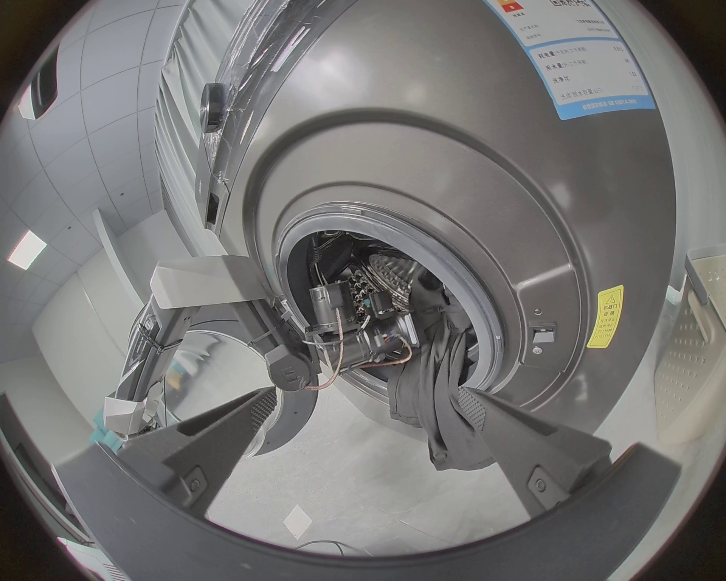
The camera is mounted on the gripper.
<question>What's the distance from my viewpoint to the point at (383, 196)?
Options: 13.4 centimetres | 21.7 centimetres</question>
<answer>13.4 centimetres</answer>
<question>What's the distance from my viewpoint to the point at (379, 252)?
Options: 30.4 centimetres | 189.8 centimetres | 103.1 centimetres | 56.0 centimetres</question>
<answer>56.0 centimetres</answer>
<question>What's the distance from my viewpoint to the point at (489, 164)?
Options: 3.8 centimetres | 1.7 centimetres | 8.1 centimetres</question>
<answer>8.1 centimetres</answer>
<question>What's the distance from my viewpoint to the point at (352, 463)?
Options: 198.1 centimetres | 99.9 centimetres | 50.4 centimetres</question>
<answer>50.4 centimetres</answer>
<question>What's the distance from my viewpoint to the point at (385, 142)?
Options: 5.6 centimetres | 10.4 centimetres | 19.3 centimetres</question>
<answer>10.4 centimetres</answer>
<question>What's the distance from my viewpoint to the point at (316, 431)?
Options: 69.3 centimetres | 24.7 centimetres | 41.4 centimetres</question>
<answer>69.3 centimetres</answer>
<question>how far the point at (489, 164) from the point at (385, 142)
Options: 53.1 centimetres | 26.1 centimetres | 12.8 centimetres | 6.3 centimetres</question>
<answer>6.3 centimetres</answer>
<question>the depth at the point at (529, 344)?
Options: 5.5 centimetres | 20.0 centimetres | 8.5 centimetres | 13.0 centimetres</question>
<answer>13.0 centimetres</answer>
